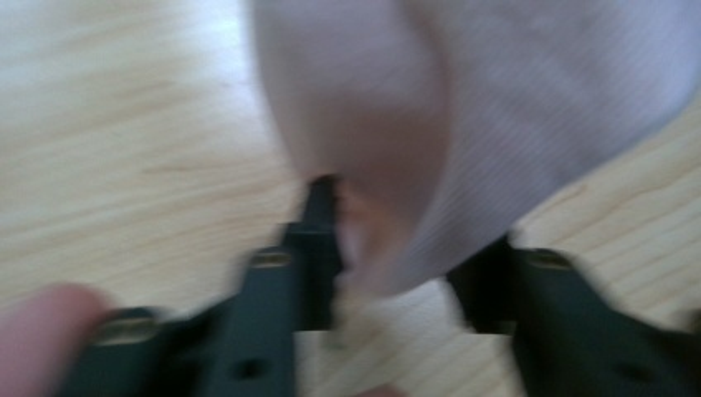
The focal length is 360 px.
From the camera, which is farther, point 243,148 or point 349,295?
point 243,148

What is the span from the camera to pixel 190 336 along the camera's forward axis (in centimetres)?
6.6

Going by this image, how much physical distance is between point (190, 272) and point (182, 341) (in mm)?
77

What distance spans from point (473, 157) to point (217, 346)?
2.29 inches

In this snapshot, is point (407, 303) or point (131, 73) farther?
point (131, 73)

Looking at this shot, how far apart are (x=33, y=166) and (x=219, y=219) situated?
0.085 metres

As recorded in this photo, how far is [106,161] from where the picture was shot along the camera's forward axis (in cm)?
15.8

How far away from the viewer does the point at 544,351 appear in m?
0.060

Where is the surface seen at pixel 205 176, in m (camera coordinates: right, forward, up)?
(-0.064, 0.159, 0.010)

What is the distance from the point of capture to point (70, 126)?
0.166 metres

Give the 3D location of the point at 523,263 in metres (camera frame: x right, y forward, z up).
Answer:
(0.036, 0.074, -0.013)

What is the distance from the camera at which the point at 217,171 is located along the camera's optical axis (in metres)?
0.161

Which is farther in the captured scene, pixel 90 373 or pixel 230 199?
pixel 230 199

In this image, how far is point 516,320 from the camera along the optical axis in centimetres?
7.3

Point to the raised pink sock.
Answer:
[462,124]

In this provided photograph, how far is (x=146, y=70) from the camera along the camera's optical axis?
19.1 centimetres

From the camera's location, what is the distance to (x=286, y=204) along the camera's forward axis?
15.5 cm

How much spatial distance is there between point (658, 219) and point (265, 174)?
0.623ft
